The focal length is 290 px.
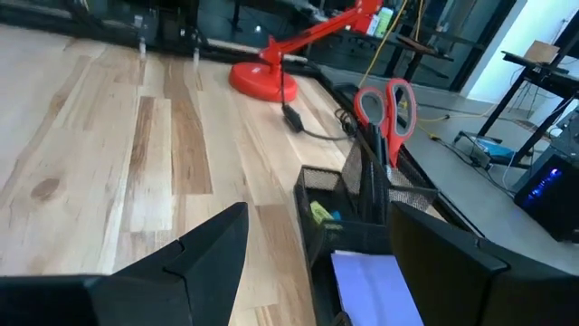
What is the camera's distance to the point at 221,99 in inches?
21.07

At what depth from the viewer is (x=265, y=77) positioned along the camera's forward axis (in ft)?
2.013

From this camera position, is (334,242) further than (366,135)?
No

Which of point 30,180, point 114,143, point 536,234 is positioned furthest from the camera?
point 536,234

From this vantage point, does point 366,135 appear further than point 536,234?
No

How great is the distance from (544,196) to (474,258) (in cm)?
305.8

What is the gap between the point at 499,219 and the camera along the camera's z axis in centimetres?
221.1

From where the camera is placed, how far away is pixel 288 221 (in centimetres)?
33.3

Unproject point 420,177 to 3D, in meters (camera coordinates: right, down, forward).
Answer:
(0.149, 0.016, 0.348)

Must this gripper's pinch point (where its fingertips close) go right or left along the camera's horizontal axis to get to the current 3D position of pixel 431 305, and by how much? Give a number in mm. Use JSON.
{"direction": "right", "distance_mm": 26}

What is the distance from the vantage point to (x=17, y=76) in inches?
15.86

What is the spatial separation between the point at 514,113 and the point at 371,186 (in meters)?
4.963

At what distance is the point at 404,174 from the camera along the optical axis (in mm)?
350

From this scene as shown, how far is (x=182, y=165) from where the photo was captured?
1.171 feet

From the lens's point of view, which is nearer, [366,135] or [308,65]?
[366,135]

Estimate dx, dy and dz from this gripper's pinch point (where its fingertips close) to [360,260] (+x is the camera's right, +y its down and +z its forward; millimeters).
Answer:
(51, 72, 166)

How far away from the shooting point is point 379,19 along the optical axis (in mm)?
2439

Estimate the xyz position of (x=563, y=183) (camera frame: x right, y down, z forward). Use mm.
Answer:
(2093, 153, 2265)

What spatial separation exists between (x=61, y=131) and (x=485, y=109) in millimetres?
5749

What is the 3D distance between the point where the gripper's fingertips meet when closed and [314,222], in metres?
0.203

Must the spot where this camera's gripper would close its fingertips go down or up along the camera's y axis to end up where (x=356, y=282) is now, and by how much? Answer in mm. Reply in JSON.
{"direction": "down", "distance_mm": 85}

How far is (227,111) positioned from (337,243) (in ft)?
1.055

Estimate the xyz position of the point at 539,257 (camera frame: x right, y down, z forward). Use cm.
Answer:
(164.8, 63.3, 195.5)

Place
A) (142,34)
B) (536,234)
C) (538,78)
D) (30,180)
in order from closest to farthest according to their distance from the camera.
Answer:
1. (30,180)
2. (142,34)
3. (536,234)
4. (538,78)

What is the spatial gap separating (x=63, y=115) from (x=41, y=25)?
12.35 inches

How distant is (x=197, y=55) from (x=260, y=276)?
1.753ft

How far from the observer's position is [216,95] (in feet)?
1.773
